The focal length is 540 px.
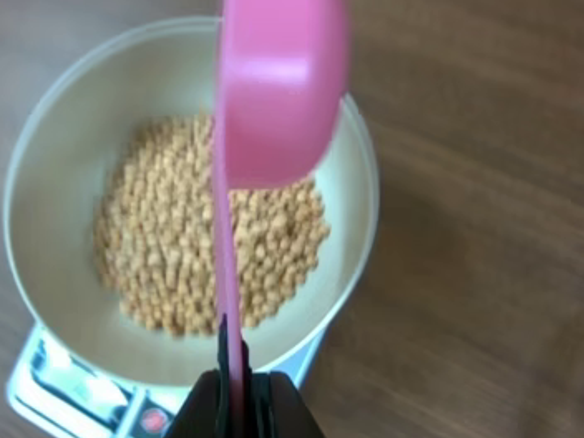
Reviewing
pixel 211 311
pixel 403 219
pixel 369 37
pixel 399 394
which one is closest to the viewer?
pixel 211 311

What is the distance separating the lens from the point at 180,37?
0.26 m

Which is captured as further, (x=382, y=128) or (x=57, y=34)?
(x=57, y=34)

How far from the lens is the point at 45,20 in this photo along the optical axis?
14.80 inches

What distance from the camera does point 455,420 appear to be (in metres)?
0.30

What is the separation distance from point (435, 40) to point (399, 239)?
0.13 meters

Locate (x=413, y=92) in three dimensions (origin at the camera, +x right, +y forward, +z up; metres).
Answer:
(0.076, 0.342, 0.080)

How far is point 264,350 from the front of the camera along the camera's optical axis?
236mm

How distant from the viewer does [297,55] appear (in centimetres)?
12.3

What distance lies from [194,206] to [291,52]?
161 mm

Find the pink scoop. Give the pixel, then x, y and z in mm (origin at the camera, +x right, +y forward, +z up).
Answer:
(277, 52), at (-3, 123, 38)

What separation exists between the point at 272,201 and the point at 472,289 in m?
0.13

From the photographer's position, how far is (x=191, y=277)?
0.27m

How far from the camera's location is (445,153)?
1.089 feet

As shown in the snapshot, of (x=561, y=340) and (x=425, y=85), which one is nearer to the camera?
(x=561, y=340)

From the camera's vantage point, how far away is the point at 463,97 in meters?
0.34

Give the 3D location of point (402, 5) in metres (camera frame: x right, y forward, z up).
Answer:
(0.072, 0.355, 0.140)

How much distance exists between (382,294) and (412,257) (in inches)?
1.08
